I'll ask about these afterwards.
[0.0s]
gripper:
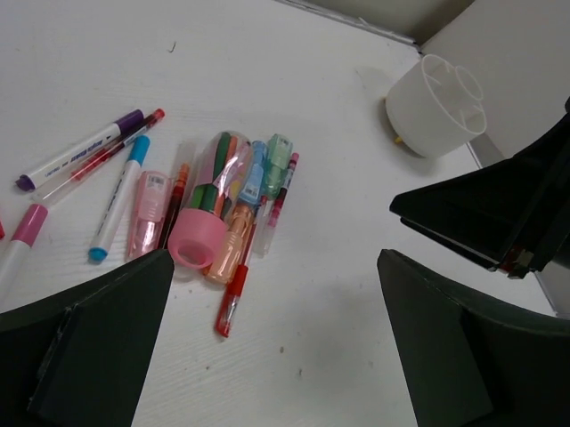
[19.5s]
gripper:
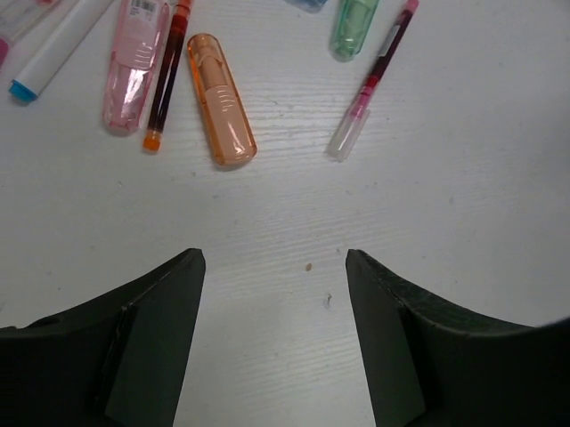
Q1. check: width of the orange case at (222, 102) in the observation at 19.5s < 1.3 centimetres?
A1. No.

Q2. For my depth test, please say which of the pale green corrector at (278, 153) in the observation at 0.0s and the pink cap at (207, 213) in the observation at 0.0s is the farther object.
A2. The pale green corrector.

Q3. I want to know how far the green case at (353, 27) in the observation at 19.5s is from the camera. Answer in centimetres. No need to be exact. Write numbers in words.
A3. Twenty-four centimetres.

